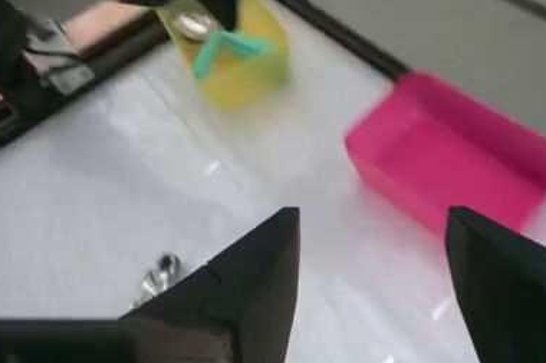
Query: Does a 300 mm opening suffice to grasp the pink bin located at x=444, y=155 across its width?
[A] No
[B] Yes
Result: B
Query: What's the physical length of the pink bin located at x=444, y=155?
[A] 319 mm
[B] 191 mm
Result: B
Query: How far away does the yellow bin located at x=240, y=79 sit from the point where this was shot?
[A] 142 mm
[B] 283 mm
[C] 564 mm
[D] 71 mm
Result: C
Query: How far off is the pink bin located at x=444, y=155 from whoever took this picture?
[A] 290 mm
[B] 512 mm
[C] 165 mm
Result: B
